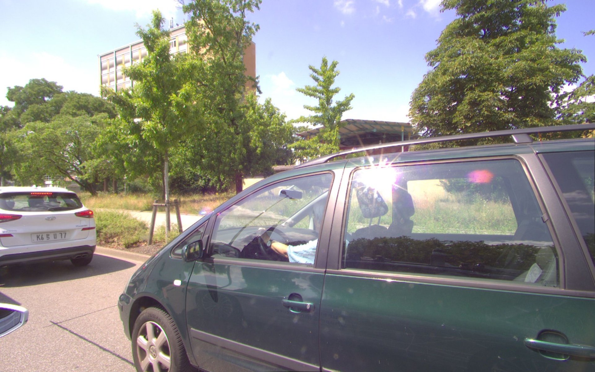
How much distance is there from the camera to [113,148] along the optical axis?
17794mm

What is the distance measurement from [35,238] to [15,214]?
48cm

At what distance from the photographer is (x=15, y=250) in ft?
16.6

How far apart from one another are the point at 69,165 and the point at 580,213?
34306mm

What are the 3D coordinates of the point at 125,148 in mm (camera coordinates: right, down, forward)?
(-10439, -2540, 18468)

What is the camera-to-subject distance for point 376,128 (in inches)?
1829

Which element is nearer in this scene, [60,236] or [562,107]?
[60,236]

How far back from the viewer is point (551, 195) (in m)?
1.25

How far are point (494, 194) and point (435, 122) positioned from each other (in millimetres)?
14496

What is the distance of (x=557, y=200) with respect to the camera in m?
1.21

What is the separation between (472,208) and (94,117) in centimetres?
3459

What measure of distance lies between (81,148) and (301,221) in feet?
107

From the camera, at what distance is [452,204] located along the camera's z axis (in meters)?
1.39

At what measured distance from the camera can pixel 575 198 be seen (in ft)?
3.94

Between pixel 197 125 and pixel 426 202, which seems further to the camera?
pixel 197 125

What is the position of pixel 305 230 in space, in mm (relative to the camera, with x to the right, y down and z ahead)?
(84, 408, 3341)

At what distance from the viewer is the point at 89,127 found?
89.1ft

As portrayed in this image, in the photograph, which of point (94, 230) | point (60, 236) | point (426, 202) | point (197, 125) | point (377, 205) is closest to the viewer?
point (426, 202)

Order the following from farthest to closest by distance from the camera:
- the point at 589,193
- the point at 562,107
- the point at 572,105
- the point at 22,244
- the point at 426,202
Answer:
the point at 562,107 > the point at 572,105 > the point at 22,244 > the point at 426,202 > the point at 589,193

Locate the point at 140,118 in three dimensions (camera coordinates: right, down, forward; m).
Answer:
(-3.86, -1.72, 7.48)

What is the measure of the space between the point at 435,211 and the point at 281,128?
16729mm

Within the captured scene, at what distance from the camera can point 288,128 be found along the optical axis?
695 inches

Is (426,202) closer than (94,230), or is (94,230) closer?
(426,202)
